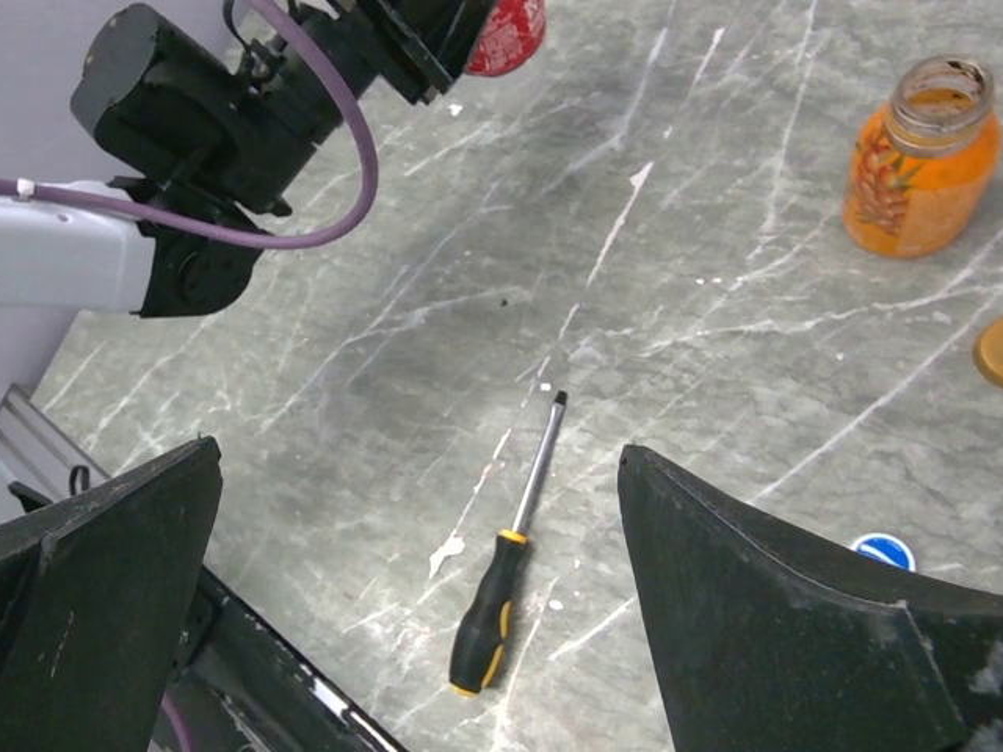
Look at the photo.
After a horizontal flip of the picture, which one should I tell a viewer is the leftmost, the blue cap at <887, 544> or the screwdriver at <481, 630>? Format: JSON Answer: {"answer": "the blue cap"}
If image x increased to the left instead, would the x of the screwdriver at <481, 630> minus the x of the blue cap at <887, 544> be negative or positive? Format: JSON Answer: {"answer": "positive"}
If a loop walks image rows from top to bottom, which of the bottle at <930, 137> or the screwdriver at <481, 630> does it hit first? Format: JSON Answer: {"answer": "the bottle"}
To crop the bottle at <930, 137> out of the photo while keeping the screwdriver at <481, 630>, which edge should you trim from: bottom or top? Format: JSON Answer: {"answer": "top"}
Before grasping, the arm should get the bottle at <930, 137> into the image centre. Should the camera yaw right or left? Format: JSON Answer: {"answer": "right"}
